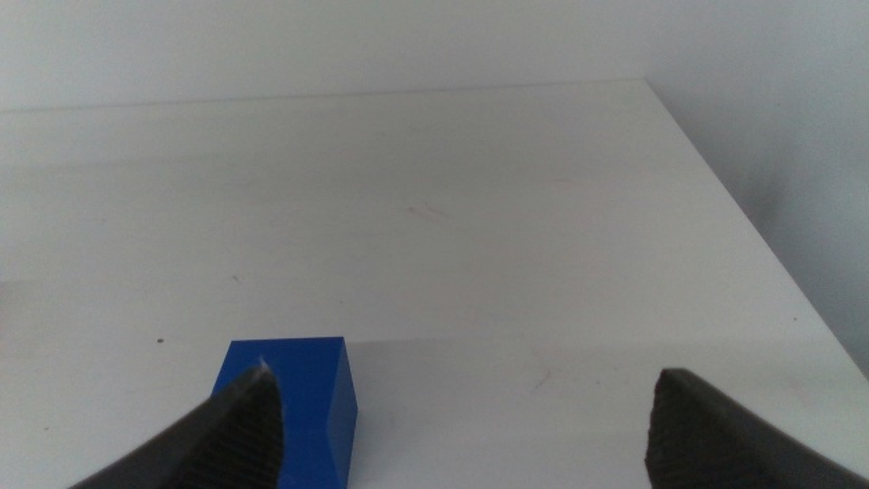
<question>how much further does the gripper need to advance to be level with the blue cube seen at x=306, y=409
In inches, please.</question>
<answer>4.3</answer>
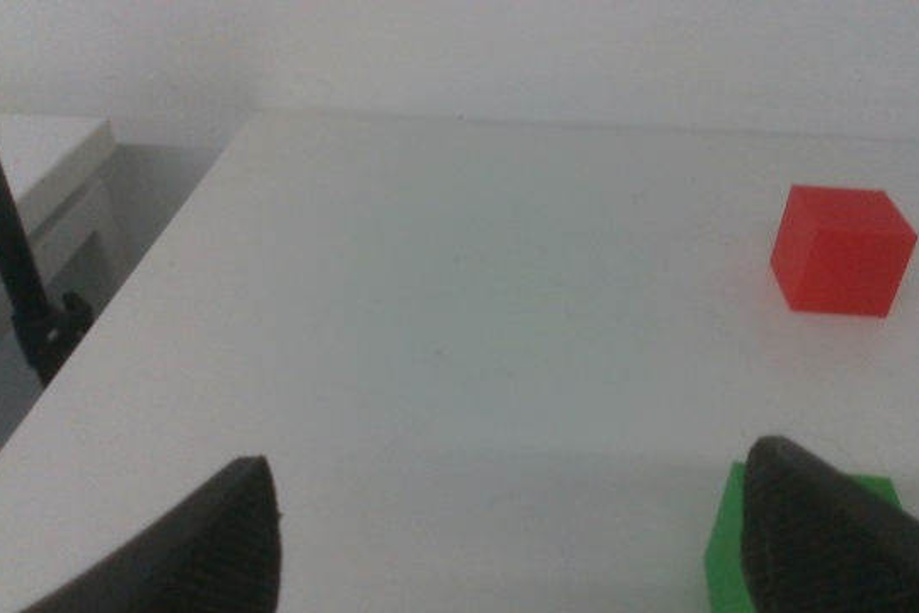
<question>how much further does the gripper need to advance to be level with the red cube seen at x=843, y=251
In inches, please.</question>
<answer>11.1</answer>
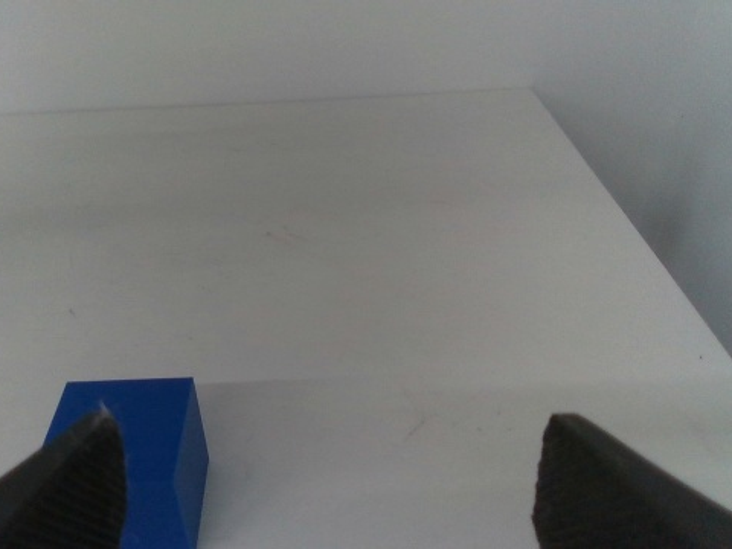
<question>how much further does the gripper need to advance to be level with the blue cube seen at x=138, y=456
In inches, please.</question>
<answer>4.4</answer>
